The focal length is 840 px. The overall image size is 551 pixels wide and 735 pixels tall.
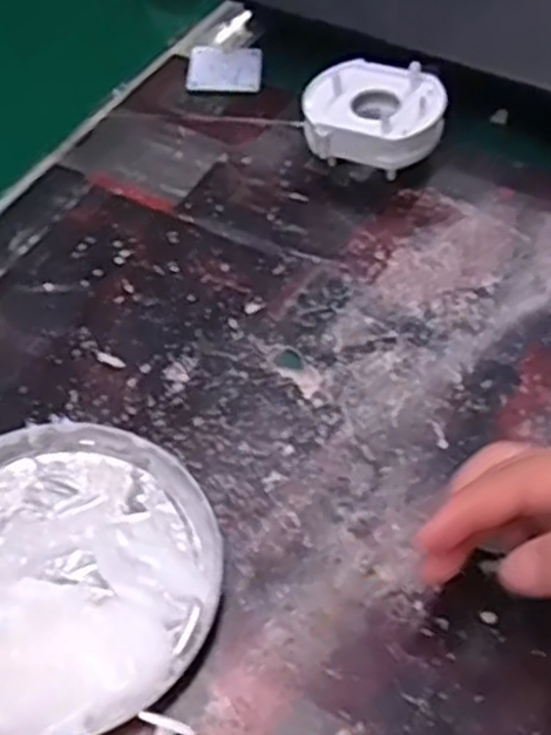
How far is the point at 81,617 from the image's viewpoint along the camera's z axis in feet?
0.963

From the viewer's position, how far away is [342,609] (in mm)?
311

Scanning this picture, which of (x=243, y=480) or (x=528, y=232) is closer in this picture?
(x=243, y=480)

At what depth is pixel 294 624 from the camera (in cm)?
30.8

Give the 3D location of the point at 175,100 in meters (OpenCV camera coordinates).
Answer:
(-0.060, -0.157, 0.506)

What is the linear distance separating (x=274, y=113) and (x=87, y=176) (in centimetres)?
11.6

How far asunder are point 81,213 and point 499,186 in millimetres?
222

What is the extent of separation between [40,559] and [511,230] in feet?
0.921

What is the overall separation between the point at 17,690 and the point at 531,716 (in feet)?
0.585

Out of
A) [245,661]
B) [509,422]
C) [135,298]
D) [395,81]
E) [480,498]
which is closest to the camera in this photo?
[480,498]

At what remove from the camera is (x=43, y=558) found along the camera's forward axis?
32.2 centimetres

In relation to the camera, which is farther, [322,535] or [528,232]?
[528,232]

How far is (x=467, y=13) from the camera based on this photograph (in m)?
0.481

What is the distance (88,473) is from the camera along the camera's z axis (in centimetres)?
34.8

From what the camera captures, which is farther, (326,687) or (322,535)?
(322,535)

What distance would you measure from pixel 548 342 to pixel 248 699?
0.694 ft

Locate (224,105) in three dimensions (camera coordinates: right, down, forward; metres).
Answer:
(-0.030, -0.154, 0.506)

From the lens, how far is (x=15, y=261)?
0.426 m

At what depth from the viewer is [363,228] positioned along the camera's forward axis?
0.440 m

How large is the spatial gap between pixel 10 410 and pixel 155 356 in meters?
0.070

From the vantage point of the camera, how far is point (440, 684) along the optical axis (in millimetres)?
295

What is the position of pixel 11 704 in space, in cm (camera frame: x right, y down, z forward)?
(-9.0, 11.4, 27.2)

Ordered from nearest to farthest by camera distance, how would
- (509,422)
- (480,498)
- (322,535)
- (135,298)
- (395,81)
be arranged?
(480,498), (322,535), (509,422), (135,298), (395,81)
